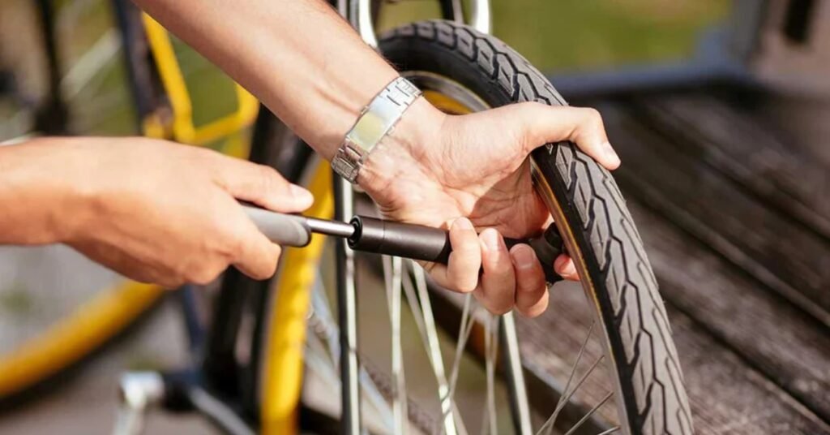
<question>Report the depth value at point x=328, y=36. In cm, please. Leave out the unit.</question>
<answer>84.7</answer>
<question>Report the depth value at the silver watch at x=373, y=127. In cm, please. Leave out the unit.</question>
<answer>83.1</answer>
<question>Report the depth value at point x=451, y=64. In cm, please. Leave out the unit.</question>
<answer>85.4</answer>
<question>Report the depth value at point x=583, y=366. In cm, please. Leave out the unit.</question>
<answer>113.7</answer>
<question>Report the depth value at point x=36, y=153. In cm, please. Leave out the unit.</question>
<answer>75.3</answer>
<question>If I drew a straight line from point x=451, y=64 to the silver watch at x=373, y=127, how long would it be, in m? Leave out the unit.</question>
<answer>0.060</answer>
